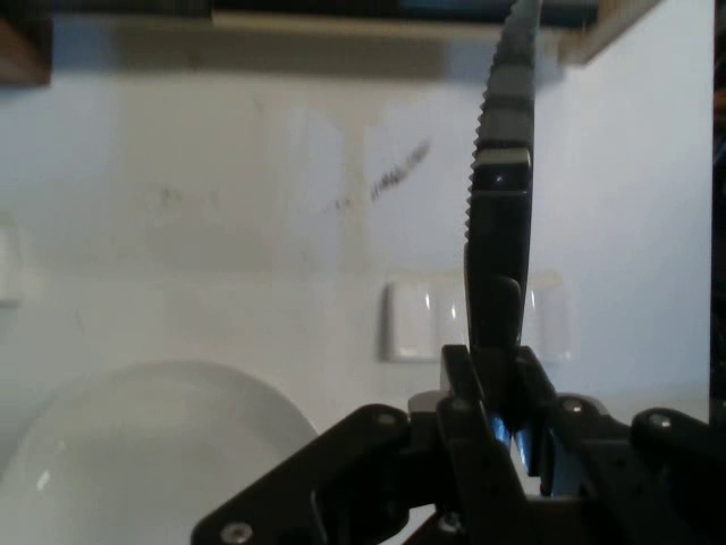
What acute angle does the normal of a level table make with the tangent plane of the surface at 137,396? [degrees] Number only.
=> 68
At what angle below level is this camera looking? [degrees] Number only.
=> 86
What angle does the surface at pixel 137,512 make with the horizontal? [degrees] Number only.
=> 2
